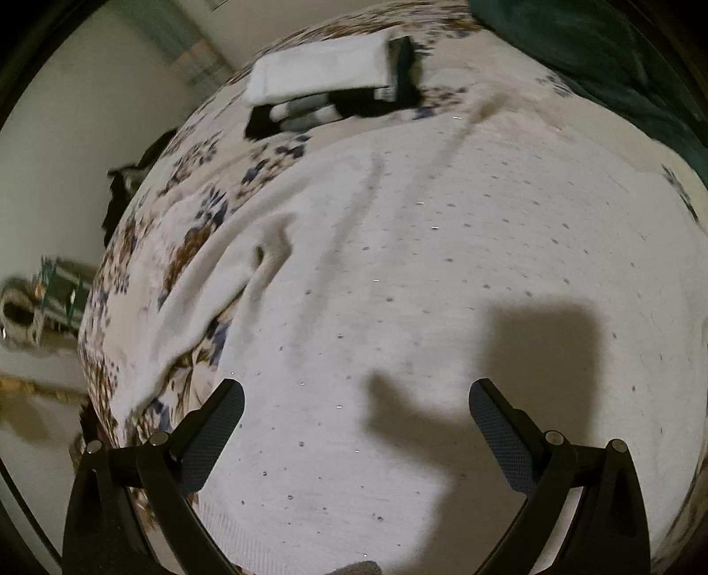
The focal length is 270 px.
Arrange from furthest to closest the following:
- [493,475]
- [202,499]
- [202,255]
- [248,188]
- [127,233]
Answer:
[127,233] → [248,188] → [202,255] → [202,499] → [493,475]

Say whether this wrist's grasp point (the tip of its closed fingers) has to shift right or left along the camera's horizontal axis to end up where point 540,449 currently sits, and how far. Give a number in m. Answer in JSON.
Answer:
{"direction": "right", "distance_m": 0.057}

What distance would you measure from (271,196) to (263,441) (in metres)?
0.295

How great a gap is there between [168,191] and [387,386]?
2.286 feet

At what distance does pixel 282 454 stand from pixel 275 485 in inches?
1.31

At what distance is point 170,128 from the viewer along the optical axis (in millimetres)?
1418

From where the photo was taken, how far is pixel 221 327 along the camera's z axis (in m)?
0.289

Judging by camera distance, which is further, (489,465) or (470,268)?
(470,268)

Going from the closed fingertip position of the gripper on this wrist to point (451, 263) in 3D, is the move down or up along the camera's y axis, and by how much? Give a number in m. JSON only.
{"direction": "up", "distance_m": 0.066}

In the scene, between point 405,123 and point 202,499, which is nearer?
point 202,499

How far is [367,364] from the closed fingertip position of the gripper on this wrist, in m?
0.088

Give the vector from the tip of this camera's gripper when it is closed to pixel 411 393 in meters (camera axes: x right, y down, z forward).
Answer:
(0.042, 0.036, 0.064)

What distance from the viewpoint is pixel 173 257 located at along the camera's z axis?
0.390 m

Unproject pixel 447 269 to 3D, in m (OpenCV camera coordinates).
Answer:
(0.078, -0.027, 0.225)

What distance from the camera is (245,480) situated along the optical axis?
200 millimetres

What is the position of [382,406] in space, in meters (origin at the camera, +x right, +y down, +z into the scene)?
(0.020, 0.082, 0.198)

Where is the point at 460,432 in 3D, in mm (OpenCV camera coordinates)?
(75, 97, 170)

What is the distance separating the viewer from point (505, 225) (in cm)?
22.1

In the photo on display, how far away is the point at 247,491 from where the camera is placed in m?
0.195

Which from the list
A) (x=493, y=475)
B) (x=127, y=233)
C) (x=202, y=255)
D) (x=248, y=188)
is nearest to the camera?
(x=493, y=475)

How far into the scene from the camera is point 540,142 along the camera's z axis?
0.237m

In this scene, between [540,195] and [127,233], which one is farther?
[127,233]

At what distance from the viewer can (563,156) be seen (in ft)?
0.721

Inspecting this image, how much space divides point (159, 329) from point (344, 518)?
1.119 ft

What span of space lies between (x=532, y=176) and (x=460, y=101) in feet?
0.620

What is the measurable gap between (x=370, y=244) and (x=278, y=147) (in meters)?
0.287

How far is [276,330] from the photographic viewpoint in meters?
0.258
